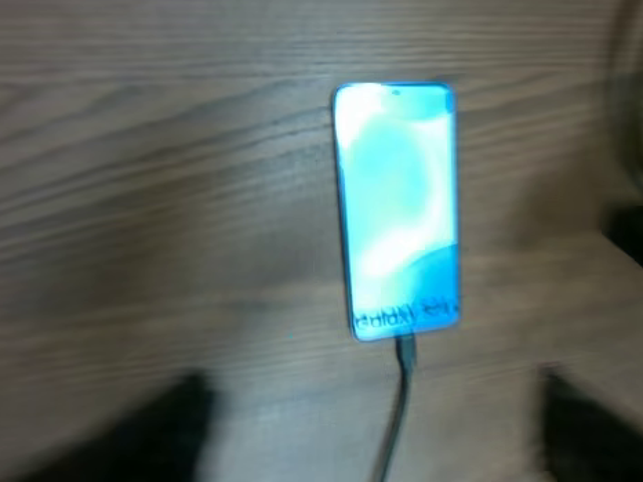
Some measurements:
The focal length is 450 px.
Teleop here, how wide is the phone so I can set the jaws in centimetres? Something like 7.5cm.
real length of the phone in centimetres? Estimated 15.8cm.
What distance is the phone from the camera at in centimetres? Maybe 27.1cm.
